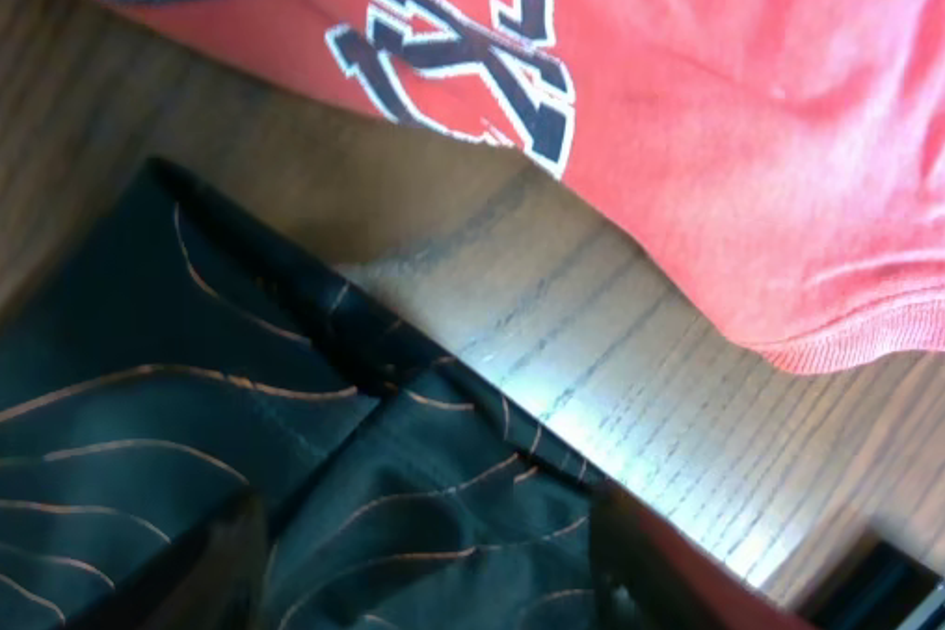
To move the red garment at (776,118) toward the middle of the image, do I slide it right or left?
Answer:
left
If a marble started at the black cloth at (198,376) and rolled straight toward the right edge of the photo, would it cross the photo's centre line?
Answer:
yes
Mirror this picture across its horizontal midline: is the black cloth at (198,376) now right or left of centre?
Answer:
left
